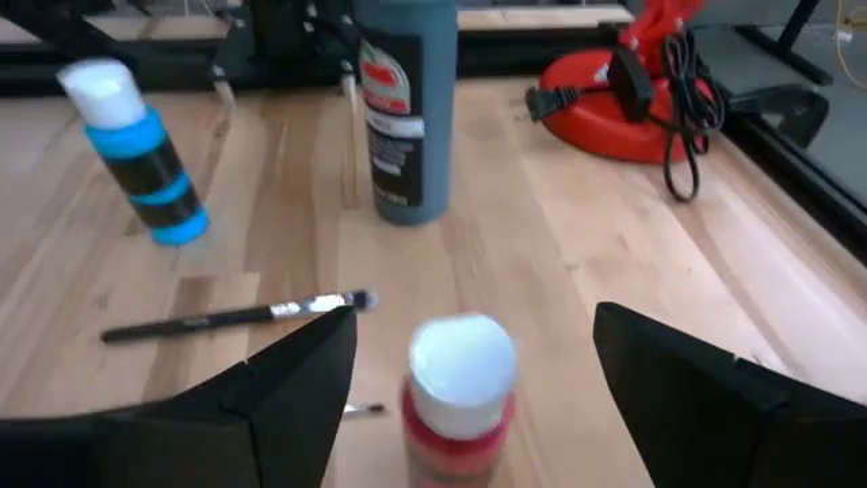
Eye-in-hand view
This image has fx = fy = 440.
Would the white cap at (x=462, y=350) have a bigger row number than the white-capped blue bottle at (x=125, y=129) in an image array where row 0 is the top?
yes
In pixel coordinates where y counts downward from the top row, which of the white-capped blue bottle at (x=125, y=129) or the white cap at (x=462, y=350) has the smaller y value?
the white-capped blue bottle
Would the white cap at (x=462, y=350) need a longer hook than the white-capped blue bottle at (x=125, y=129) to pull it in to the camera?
no
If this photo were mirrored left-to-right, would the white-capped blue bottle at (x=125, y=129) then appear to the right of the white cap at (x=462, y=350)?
yes
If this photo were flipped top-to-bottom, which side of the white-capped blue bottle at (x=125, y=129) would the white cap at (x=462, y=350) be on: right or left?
right
